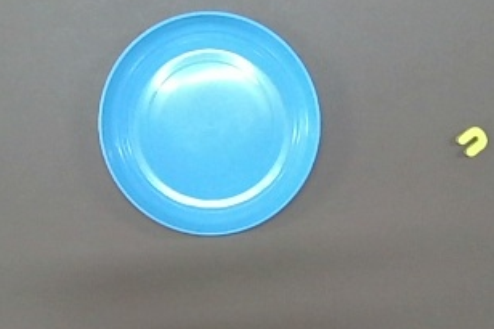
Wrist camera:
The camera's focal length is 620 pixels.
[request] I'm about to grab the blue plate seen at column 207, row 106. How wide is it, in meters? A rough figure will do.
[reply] Looks like 0.20 meters.
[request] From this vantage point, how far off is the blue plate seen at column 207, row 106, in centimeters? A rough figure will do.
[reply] Estimated at 57 centimeters.
